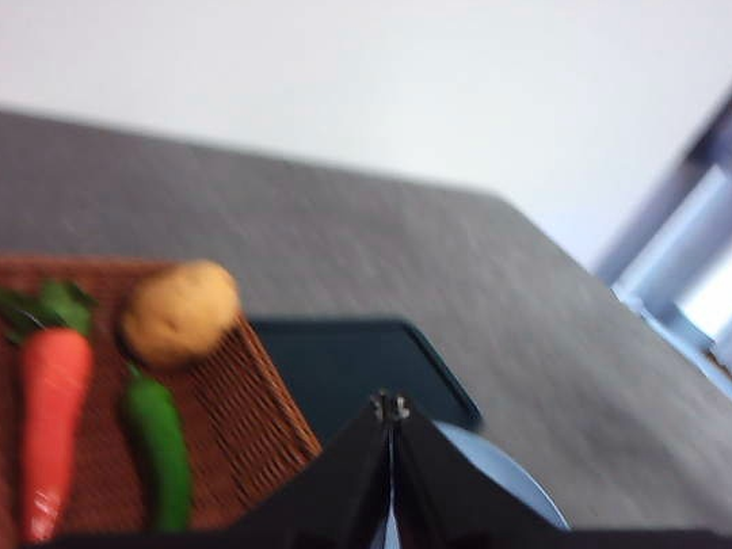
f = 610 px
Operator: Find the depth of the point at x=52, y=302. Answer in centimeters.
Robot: Its depth is about 41.3 centimetres.
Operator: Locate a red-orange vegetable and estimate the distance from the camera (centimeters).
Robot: x=52, y=418, 35.8 centimetres
